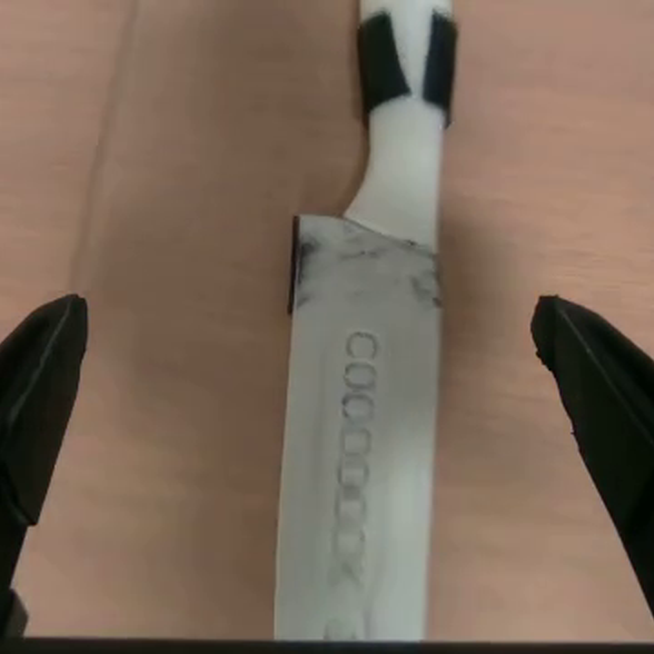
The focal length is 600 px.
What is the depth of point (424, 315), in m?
0.184
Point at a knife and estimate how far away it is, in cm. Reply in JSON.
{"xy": [373, 418], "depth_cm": 17.9}
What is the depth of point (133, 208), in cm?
20.8
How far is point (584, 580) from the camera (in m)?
0.180
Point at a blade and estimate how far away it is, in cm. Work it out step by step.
Position in the image: (306, 336)
Edges: (291, 316), (439, 324)
Span in pixels = √((439 − 291)² + (324 − 316)²) = 148 px
True span ≈ 4.6 cm
Distance from the camera = focal length × true span / span in pixels = 600 × 4.6 / 148 = 18.6 cm
